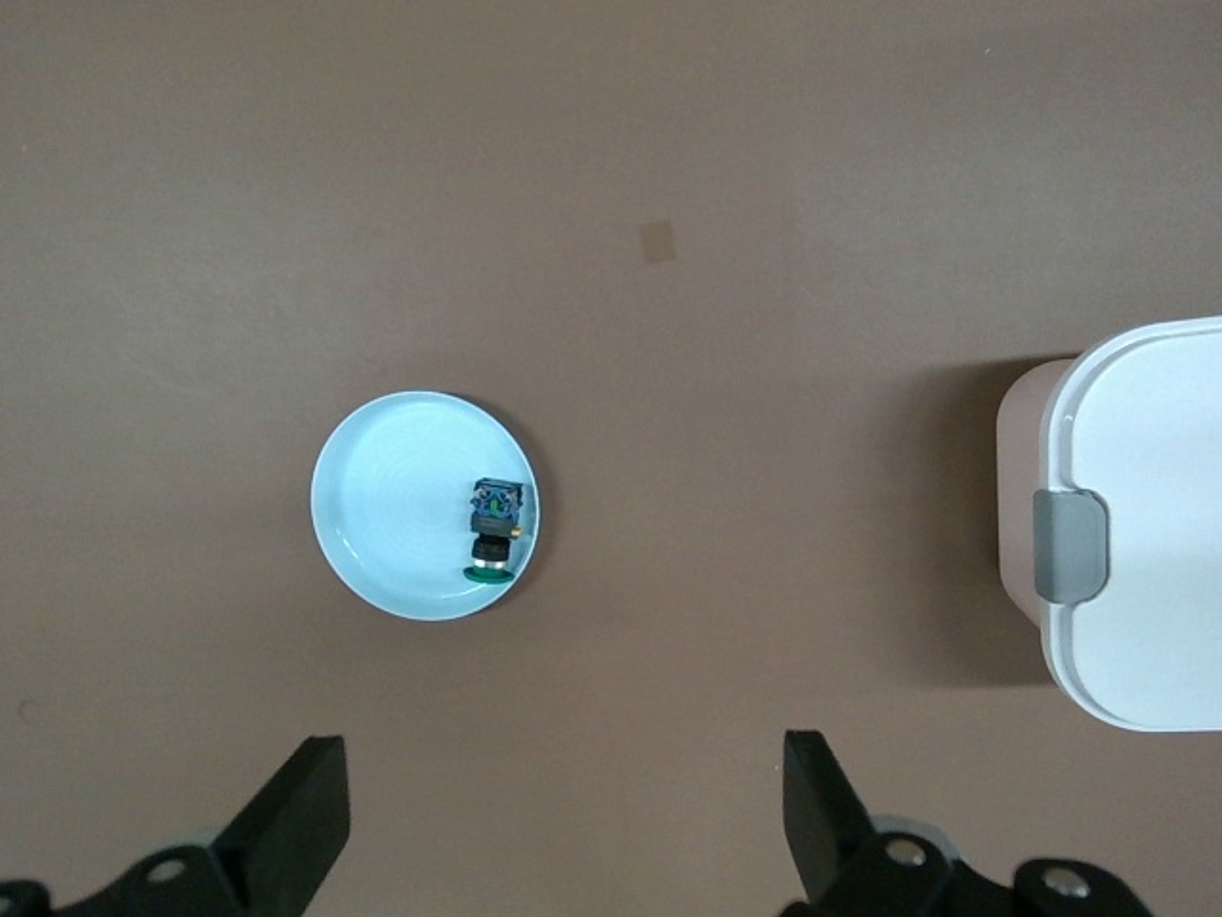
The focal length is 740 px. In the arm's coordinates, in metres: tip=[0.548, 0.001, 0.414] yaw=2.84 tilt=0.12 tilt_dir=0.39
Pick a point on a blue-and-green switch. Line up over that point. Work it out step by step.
Blue-and-green switch: at (495, 528)
Where the gripper would land: (652, 458)
Error right in the picture ≈ -0.120 m
Error up in the picture ≈ -0.048 m
Picture right, in the arm's axes = (cos(yaw), sin(yaw)) = (cos(2.84), sin(2.84)) = (-0.955, 0.297)
Picture up, in the arm's axes = (-sin(yaw), cos(yaw)) = (-0.297, -0.955)
Move = error right * picture right + error up * picture up = -0.120 * (-0.955, 0.297) + (-0.048) * (-0.297, -0.955) = (0.129, 0.010) m
Goal = tip + move = (0.548, 0.001) + (0.129, 0.010) = (0.677, 0.011) m
Distance to move = sqrt(0.129^2 + 0.010^2) = 0.129 m
Lined up to begin with (within 0.02 m)? 0.129 >= 0.02, so no
